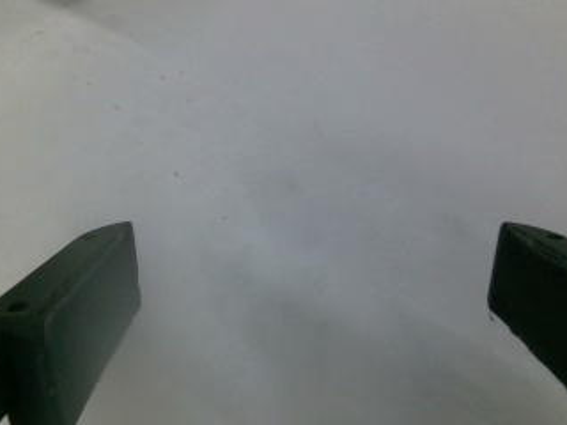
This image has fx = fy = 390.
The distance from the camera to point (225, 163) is 16.3 centimeters.
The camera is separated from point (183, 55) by 20.2 centimeters.
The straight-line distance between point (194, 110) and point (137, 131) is 2.8 centimeters.
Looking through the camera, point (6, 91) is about 19.3 centimeters away.
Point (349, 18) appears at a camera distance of 21.4 centimeters.
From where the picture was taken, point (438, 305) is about 13.0 centimeters away.
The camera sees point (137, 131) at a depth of 17.5 centimeters.
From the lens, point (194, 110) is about 18.0 centimeters away.
